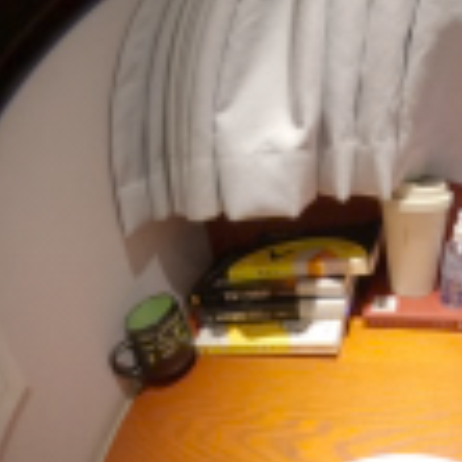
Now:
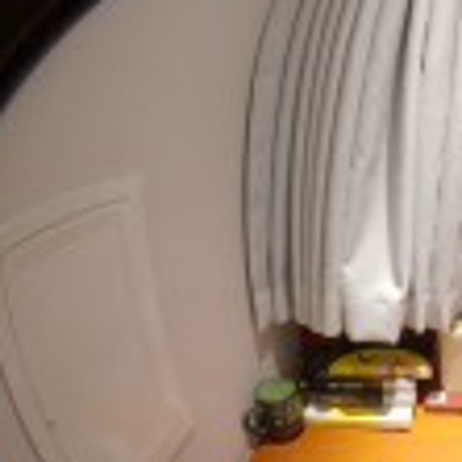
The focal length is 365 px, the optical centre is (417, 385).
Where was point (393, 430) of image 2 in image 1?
[313, 357]
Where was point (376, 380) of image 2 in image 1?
[289, 283]
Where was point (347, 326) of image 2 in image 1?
[224, 199]
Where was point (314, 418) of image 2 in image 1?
[207, 345]
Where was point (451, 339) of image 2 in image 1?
[400, 213]
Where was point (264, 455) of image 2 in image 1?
[142, 406]
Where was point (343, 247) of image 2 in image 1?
[218, 89]
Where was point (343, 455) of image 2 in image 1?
[236, 400]
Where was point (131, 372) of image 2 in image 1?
out of view
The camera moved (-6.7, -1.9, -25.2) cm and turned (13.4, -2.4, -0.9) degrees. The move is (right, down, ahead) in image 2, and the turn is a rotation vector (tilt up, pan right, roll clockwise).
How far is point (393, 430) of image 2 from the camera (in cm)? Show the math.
In image 1: (313, 357)
Lens distortion: small
With the camera's turn undone = (313, 357) rotated by (-13.4, 2.4, 0.9) degrees = (328, 441)
Parallax in x = 328 − 393 = -65 px
Pixels from centre = 328 − 417 = -89 px
Depth = (focal length × move right − pixels from centre × move ahead) ÷ parallax = (365 × (-6.7) − (-89) × (-25.2)) ÷ (-65) = (-2445.5 − 2242.8) ÷ (-65) = -4688.3 ÷ (-65) = 72.1 cm
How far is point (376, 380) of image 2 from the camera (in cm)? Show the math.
In image 1: (289, 283)
Lens distortion: too large to triangulate
Estimated depth ≈ 72.9 cm
